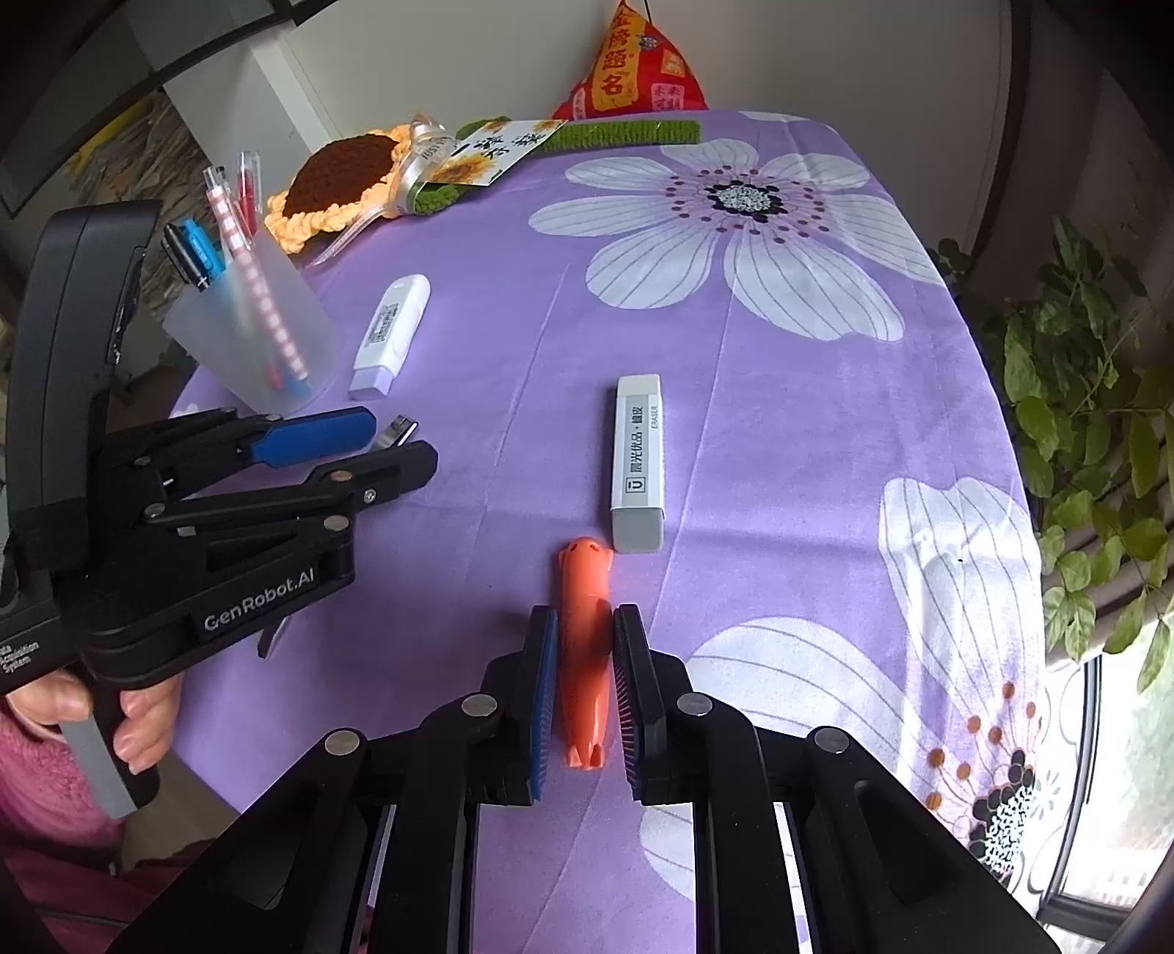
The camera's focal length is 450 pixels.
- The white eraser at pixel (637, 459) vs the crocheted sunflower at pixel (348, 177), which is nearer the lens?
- the white eraser
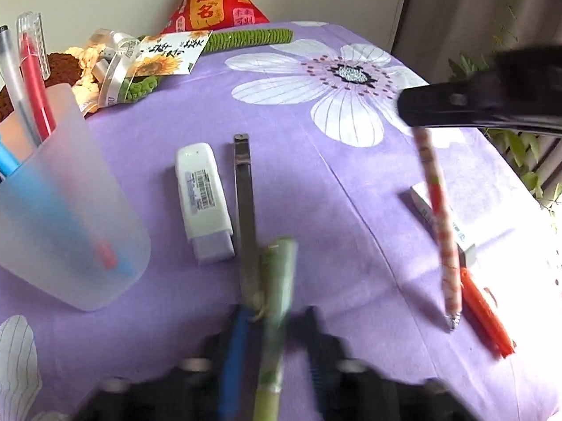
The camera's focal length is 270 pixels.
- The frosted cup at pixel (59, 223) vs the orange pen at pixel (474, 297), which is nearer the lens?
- the frosted cup
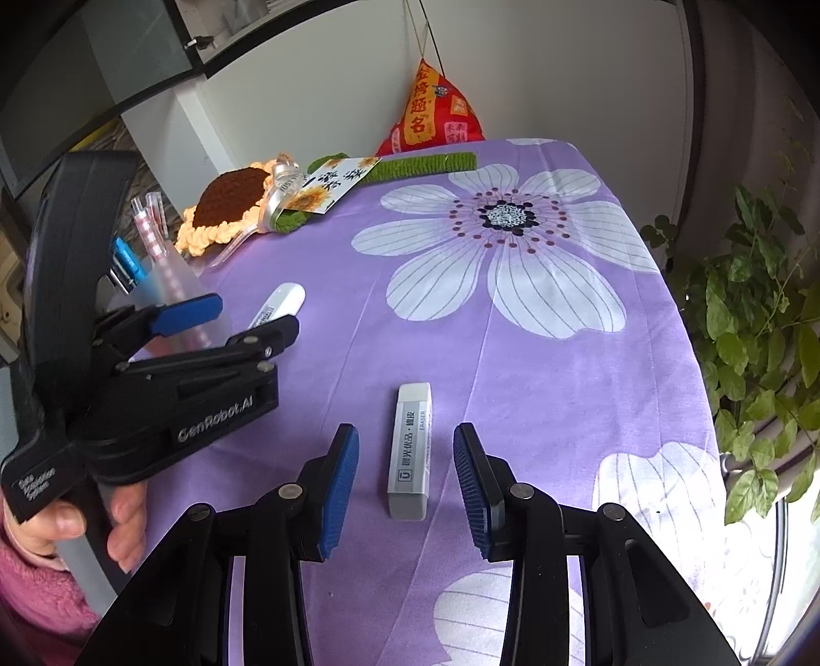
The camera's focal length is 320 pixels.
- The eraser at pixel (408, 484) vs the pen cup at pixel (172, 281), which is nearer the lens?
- the eraser
